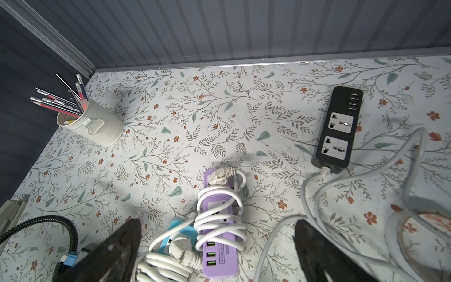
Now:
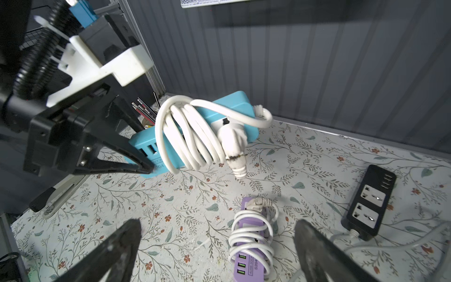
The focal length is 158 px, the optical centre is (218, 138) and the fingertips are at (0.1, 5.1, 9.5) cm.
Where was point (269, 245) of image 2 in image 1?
[239, 220]
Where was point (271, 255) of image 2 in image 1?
[244, 230]
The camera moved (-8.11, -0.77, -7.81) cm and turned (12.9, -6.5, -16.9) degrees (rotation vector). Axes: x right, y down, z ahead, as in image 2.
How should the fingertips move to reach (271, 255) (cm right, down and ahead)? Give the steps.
In image 1: (244, 230)
Lens distortion: small
With the camera's turn undone = (244, 230) rotated by (-12.9, 6.5, 16.9) degrees = (229, 295)
Shift in x = 229 - 271 = -42 px
Pixels from centre = 229 - 218 = 11 px
Depth = (focal length * move right - pixels from centre * move ahead) / shift = (158 * (-8.11) - 11 * (-7.81)) / (-42) = (-1281.38 - (-85.91)) / (-42) = -1195.47 / (-42) = 28.5 cm
Right of the camera: about 9.7 cm
Down from the camera: about 19.7 cm
Offset = (right, down, depth) - fingertips = (9.7, 19.7, 28.5) - (0.1, 5.1, 9.5) = (9.6, 14.6, 19.0) cm
Between the fingers? no
